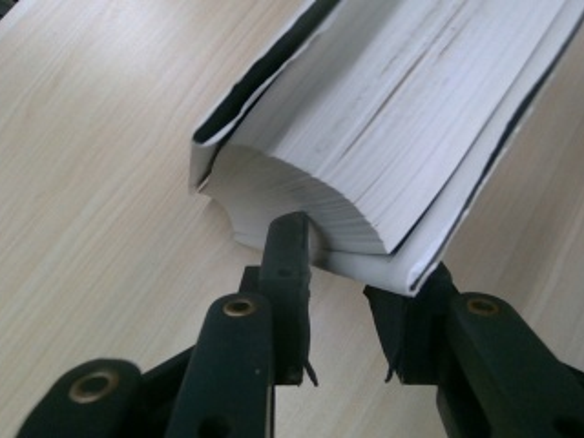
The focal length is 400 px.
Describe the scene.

A thick hardcover book with a pale cover is at a black two-fingered gripper, with one finger against its page edges. Below is a light wood-grain surface.

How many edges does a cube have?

A cube has 12 edges.

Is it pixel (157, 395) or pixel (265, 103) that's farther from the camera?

Pixel (265, 103), I'd say.

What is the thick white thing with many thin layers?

It is a thick hardcover book.

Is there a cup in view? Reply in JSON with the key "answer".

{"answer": "no"}

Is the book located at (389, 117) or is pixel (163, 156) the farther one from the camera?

Probably pixel (163, 156).

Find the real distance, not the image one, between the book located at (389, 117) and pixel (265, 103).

Somewhere around 2.7 cm.

